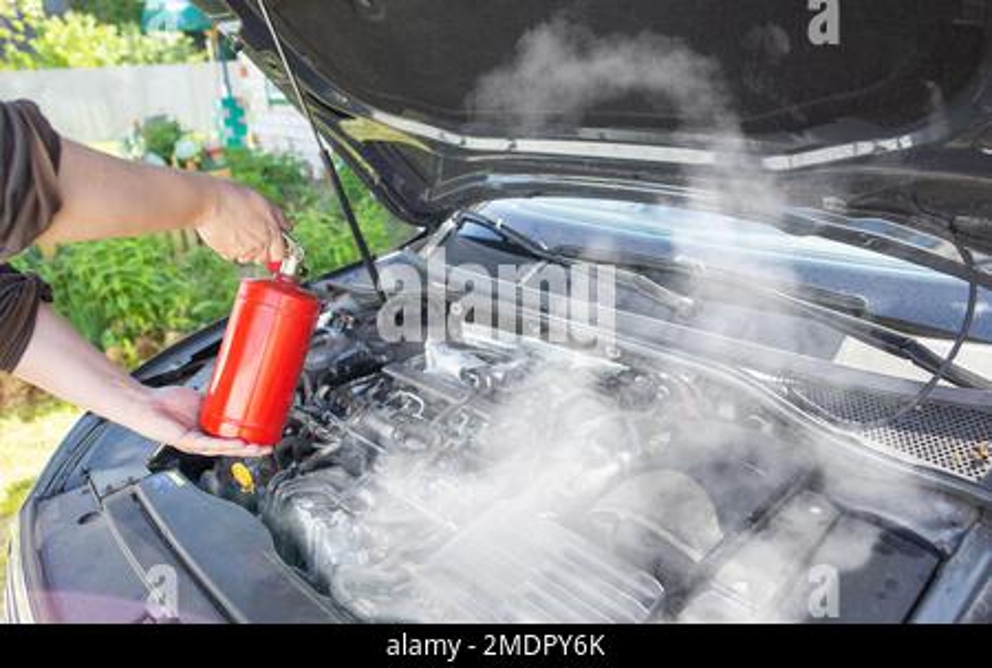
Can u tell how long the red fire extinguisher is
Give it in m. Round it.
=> 0.3m
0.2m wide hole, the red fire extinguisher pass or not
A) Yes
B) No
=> A)
